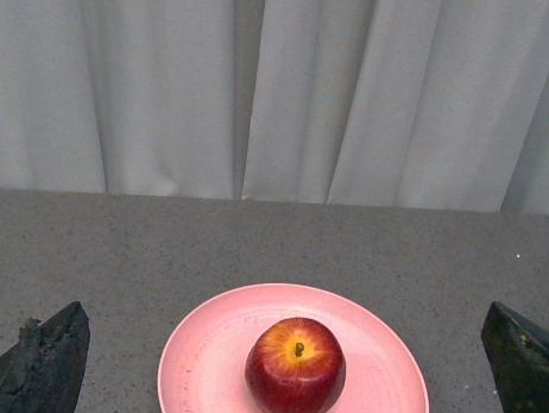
**Question:** What's the range from the camera to the point at <307, 338>?
**Answer:** Looks like 370 millimeters.

**Question:** Distance to the point at <184, 273> exceeds distance to the point at <128, 379> by how much?
**Answer:** Around 136 millimeters deeper.

**Question:** Find the depth of the point at <509, 4>.
**Answer:** Somewhere near 590 millimeters.

**Question:** What's the distance to the point at <132, 158> from the camera position?
**Answer:** 671 millimeters from the camera.

**Question:** Depth of the point at <472, 225> from the viewer?
**Answer:** It's about 711 millimeters away.

**Question:** Estimate the distance from the camera to the point at <84, 346>.
**Answer:** Looks like 94 millimeters.

**Question:** How far would I have to move to get from the point at <472, 225> to the point at <132, 158> in a straight line?
**Answer:** 501 millimeters or so.

